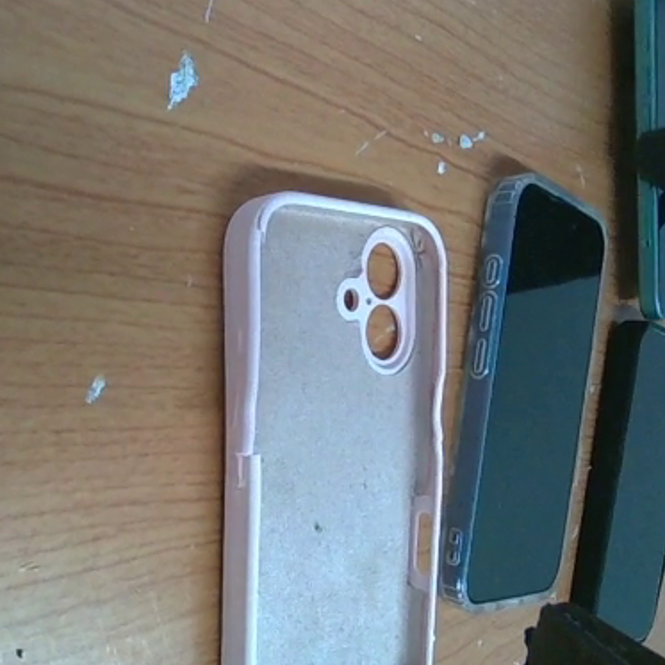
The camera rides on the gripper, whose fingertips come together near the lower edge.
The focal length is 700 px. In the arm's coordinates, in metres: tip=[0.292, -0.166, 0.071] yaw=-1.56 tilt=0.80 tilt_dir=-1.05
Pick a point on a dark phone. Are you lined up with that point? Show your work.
Dark phone: pixel (635, 471)
Spot straight below the gripper: (41, 548)
Error right in the picture ≈ 0.279 m
Error up in the picture ≈ -0.018 m, ignoring height (the point only appears above the landing spot because of the viewpoint)
Picture right, in the arm's axes = (cos(yaw), sin(yaw)) = (cos(-1.56), sin(-1.56)) = (0.011, -1.000)
Picture up, in the arm's axes = (-sin(yaw), cos(yaw)) = (1.000, 0.011)
Move = error right · picture right + error up · picture up = 0.279 · (0.011, -1.000) + (-0.018) · (1.000, 0.011) = (-0.015, -0.279) m
Target = tip + move = (0.292, -0.166) + (-0.015, -0.279) = (0.277, -0.445) m
Distance to move = √((-0.015)² + (-0.279)²) = 0.279 m
Lined up (within 0.02 m)? 0.279 ≥ 0.02, so no
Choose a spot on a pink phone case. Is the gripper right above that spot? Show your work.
Pink phone case: pixel (332, 516)
Spot straight below the gripper: (41, 548)
Error right in the picture ≈ 0.087 m
Error up in the picture ≈ -0.008 m, ignoring height (the point only appears above the landing spot because of the viewpoint)
Picture right, in the arm's axes = (cos(yaw), sin(yaw)) = (cos(-1.56), sin(-1.56)) = (0.011, -1.000)
Picture up, in the arm's axes = (-sin(yaw), cos(yaw)) = (1.000, 0.011)
Move = error right · picture right + error up · picture up = 0.087 · (0.011, -1.000) + (-0.008) · (1.000, 0.011) = (-0.007, -0.087) m
Target = tip + move = (0.292, -0.166) + (-0.007, -0.087) = (0.285, -0.253) m
Distance to move = √((-0.007)² + (-0.087)²) = 0.087 m
Lined up (within 0.02 m)? 0.087 ≥ 0.02, so no
